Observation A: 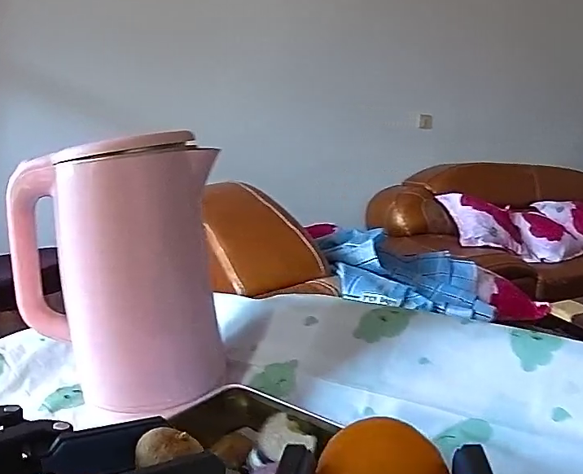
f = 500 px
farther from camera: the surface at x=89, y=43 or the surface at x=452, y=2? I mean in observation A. the surface at x=452, y=2
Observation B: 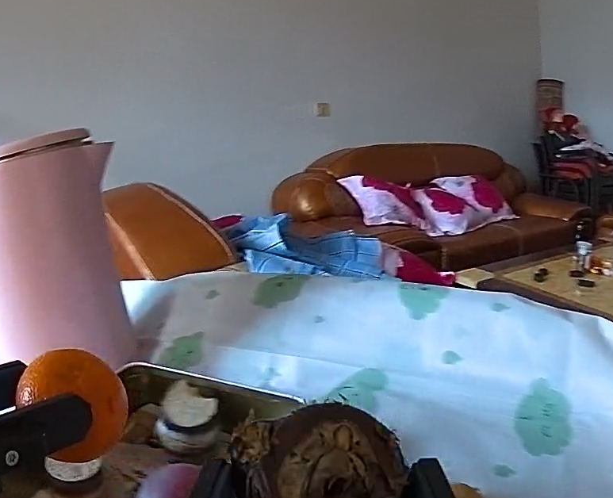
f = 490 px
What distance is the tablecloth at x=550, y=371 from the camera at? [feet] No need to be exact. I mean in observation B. ~1 foot
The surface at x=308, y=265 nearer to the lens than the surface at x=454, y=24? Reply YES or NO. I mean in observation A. YES
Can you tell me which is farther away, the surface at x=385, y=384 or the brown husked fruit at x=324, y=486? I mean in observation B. the surface at x=385, y=384
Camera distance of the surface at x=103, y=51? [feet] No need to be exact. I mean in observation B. ~7 feet
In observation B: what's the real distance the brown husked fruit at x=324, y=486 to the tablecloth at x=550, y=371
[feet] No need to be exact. ~1 foot
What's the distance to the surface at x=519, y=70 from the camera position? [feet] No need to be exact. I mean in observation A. ~10 feet
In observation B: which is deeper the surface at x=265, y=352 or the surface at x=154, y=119 the surface at x=154, y=119
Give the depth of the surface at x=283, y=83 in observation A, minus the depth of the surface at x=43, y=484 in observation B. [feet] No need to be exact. 8 feet
